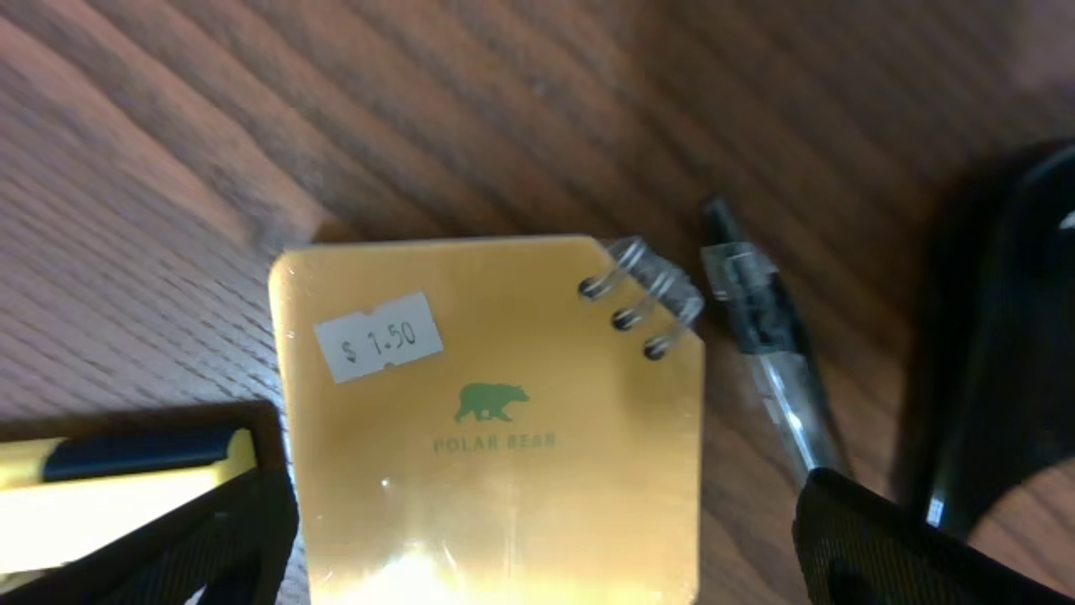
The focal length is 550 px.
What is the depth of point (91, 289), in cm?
10.7
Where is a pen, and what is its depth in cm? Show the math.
Location: (741, 271)
Opposite edges: (745, 354), (803, 328)
Apparent span = √((803 − 745)² + (354 − 328)²) = 64 px
Actual span ≈ 1.3 cm
Depth = focal length × actual span ÷ apparent span = 550 × 1.3 ÷ 64 = 11.2 cm
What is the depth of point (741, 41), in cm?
10.9
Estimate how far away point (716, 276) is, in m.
0.11
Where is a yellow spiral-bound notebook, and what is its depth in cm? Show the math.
Location: (494, 414)
Opposite edges: (289, 420), (699, 420)
Apparent span = 699 − 289 = 410 px
Actual span ≈ 7.9 cm
Depth = focal length × actual span ÷ apparent span = 550 × 7.9 ÷ 410 = 10.6 cm
